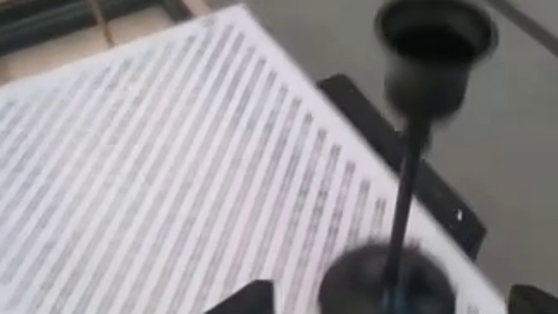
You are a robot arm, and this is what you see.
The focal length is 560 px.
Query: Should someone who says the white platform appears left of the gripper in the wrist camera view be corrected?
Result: no
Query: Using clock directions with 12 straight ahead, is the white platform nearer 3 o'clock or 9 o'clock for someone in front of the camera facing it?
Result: 3 o'clock
